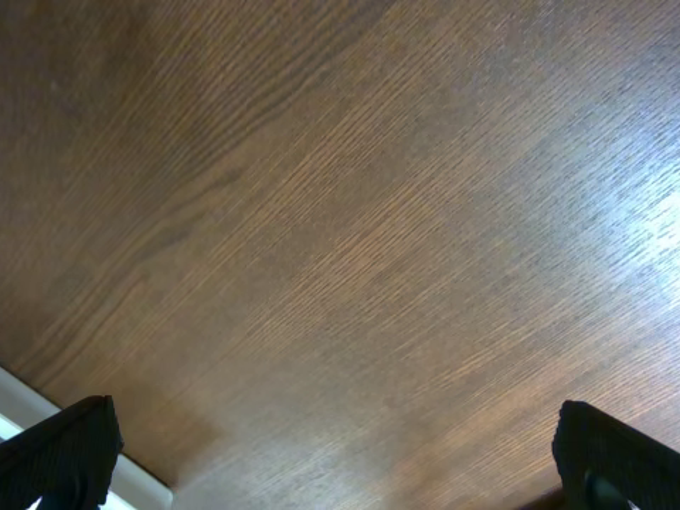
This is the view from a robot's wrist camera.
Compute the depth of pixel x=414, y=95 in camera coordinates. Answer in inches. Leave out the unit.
9.3
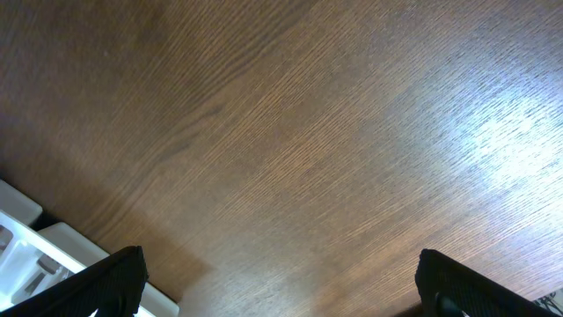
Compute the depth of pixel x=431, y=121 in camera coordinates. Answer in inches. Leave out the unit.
9.7
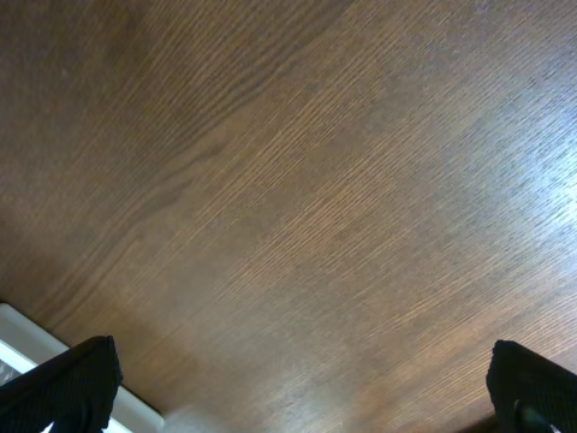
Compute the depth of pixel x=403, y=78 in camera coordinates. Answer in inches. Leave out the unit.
9.1
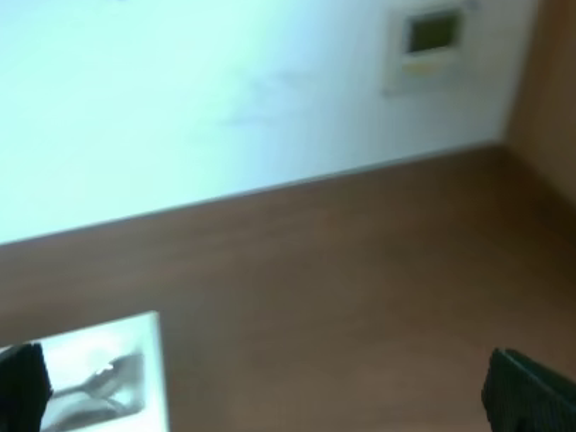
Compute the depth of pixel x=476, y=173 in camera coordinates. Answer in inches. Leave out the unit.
30.1
